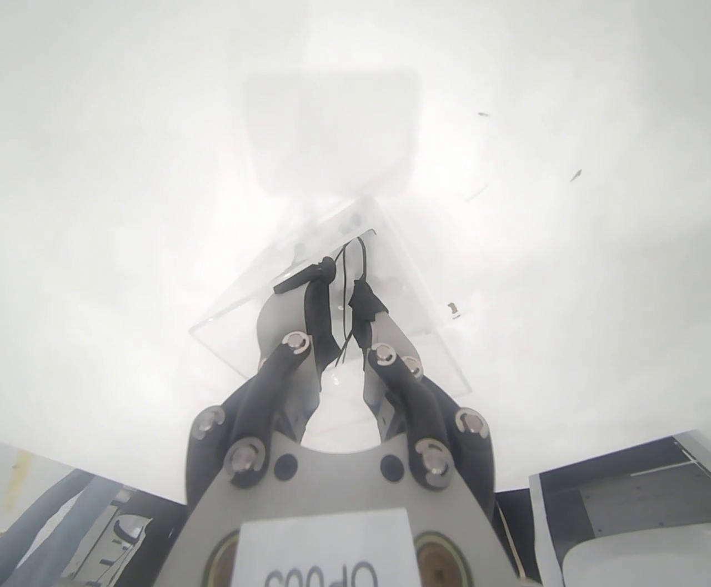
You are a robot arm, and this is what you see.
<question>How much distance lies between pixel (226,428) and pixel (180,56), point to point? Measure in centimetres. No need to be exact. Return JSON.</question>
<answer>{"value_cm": 13}</answer>
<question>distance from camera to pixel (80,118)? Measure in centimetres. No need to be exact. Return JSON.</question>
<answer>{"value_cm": 11}</answer>
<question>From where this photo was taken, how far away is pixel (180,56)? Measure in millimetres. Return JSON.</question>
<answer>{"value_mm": 94}</answer>
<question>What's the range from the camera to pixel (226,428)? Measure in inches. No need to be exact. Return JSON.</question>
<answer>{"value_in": 3}</answer>
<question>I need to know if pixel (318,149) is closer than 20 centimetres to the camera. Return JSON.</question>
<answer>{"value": true}</answer>
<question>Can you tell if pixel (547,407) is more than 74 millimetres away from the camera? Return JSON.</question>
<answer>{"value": true}</answer>
